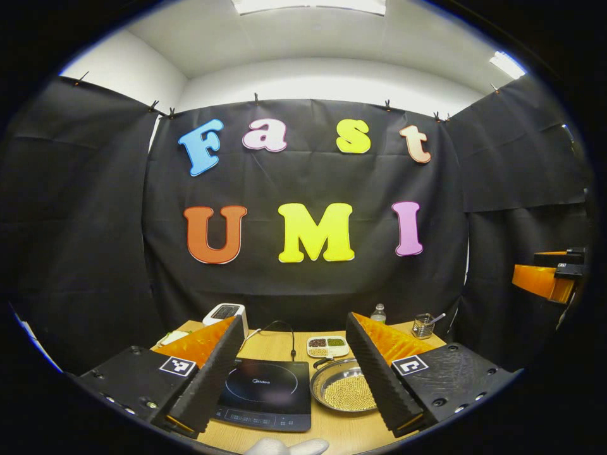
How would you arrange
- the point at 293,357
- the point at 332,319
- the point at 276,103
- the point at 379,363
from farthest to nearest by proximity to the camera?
the point at 276,103 > the point at 332,319 > the point at 293,357 > the point at 379,363

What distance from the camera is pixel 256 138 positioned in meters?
0.883

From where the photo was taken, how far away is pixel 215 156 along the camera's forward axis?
34.09 inches

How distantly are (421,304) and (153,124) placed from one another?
6.035ft

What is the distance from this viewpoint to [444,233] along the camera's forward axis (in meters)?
0.869

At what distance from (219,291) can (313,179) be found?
0.707 meters

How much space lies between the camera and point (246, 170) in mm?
866

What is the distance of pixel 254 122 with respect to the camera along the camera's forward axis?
89.2cm

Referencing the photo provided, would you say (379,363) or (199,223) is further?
(199,223)

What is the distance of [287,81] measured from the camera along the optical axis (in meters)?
0.965

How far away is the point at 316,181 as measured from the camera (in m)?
0.876

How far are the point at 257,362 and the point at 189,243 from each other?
644 mm

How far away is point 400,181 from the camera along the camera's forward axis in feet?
2.928

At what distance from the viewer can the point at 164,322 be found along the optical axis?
76.0 cm

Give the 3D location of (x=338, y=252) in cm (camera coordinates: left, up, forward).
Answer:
(-15.1, -12.1, 85.2)

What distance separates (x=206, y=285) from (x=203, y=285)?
17mm

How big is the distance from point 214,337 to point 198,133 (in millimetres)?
1131

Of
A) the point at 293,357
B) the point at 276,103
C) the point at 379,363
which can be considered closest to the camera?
the point at 379,363

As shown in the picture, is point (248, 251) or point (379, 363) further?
point (248, 251)

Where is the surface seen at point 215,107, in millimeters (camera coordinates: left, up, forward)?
(501, 793, 896)

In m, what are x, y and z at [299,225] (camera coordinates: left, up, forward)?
(0.017, 0.008, 0.854)

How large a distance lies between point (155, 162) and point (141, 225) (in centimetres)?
40.5
